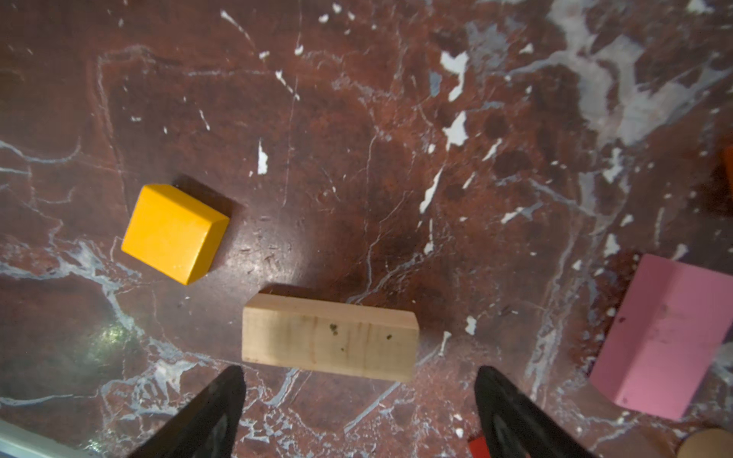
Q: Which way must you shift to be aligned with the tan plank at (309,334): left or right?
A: left
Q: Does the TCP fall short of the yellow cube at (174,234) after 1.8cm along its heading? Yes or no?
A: Yes
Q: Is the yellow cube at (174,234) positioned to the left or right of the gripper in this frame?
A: left
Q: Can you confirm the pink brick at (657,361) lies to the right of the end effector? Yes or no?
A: Yes
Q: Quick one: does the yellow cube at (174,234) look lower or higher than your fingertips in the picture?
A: Higher
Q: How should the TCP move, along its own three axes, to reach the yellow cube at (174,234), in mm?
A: 73 left, 39 up, 33 forward
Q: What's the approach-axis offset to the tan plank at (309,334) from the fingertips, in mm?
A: 19
